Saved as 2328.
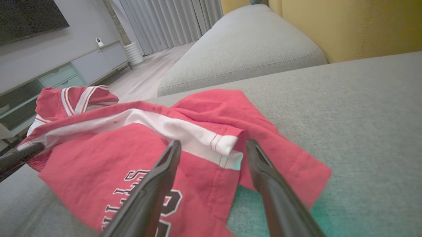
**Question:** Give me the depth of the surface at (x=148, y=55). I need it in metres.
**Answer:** The surface at (x=148, y=55) sits about 3.76 metres away.

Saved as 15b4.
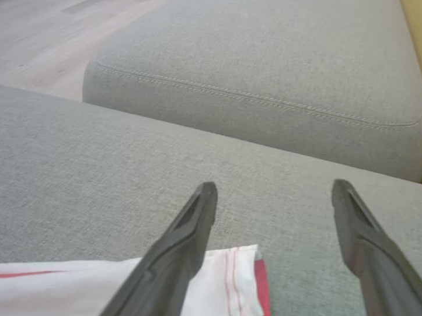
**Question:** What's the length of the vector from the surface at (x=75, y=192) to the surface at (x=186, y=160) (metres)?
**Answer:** About 0.08 metres apart.

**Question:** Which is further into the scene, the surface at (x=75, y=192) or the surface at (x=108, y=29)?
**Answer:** The surface at (x=108, y=29) is further.

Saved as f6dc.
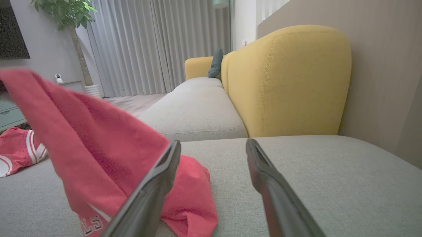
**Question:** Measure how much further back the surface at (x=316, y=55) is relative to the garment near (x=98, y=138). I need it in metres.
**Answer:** The surface at (x=316, y=55) is 0.28 metres farther back.

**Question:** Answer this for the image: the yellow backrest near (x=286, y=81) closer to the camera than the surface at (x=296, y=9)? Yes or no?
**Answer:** yes

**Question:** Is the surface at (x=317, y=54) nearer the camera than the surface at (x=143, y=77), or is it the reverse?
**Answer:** The nearer one is the surface at (x=317, y=54).

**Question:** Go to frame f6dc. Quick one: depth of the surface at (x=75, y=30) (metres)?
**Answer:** 2.81 metres or so.

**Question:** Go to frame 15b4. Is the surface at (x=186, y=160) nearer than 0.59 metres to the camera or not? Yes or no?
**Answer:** yes

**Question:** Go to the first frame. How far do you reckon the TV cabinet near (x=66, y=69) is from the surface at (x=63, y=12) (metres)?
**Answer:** Around 1.05 metres.

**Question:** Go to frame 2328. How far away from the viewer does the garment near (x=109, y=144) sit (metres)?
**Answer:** Roughly 0.16 metres.

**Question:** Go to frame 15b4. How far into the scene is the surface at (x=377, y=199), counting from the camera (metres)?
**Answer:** The camera is 0.21 metres from the surface at (x=377, y=199).

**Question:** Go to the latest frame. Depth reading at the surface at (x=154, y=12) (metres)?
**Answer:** Roughly 3.23 metres.

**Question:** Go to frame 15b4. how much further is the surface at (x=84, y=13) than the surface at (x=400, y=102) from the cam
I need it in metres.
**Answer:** The surface at (x=84, y=13) is 1.28 metres farther back.

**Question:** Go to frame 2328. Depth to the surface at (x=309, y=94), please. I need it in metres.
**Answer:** The camera is 0.20 metres from the surface at (x=309, y=94).

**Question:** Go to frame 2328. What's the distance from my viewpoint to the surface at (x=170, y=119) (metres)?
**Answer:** Roughly 0.15 metres.

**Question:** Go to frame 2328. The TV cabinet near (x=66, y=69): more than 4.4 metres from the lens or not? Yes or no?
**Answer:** no

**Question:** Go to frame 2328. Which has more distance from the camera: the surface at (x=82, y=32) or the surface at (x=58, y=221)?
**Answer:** The surface at (x=82, y=32) is more distant.

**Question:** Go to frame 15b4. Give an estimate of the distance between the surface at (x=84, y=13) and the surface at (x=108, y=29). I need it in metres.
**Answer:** That's roughly 0.28 metres.

